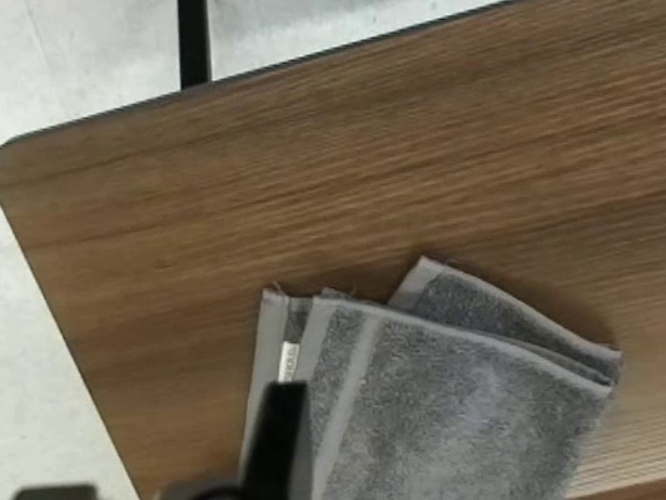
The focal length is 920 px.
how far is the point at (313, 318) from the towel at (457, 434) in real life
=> 105 millimeters
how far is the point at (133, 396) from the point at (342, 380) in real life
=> 121 millimeters
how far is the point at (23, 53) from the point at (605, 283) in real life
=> 898 millimeters
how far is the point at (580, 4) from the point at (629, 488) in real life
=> 277 millimeters
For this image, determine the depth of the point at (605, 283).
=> 476 millimeters
